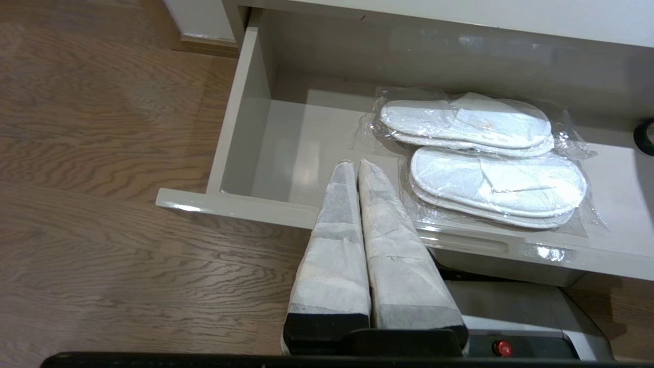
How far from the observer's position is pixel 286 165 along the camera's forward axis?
0.571m

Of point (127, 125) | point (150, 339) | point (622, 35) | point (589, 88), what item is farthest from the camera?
point (127, 125)

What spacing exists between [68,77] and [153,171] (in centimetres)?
45.7

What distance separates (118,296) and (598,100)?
114.5 centimetres

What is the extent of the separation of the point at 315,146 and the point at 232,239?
459 millimetres

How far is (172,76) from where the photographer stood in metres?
1.072

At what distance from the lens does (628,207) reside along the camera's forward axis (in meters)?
0.550

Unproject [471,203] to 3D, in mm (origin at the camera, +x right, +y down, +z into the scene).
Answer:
(222, 22, 518)

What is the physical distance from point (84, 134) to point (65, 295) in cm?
47.0

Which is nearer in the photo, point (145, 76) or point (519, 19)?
point (519, 19)

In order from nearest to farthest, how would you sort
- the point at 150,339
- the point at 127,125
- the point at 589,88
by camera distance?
the point at 589,88
the point at 150,339
the point at 127,125

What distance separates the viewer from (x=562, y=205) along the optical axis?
50.8cm

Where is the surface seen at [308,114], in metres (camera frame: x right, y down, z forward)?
(-0.035, -0.132, 0.596)

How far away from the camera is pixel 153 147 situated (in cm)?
100.3

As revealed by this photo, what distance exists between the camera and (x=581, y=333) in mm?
634

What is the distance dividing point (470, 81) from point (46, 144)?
3.873 feet

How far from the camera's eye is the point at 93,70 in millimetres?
1076

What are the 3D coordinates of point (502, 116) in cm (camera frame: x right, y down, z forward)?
(27.9, -11.7, 53.4)

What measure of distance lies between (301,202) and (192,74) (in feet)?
2.512

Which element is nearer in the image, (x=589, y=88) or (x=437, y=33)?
(x=437, y=33)

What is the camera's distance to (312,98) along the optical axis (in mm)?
604

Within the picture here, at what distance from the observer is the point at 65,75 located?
1.070 metres
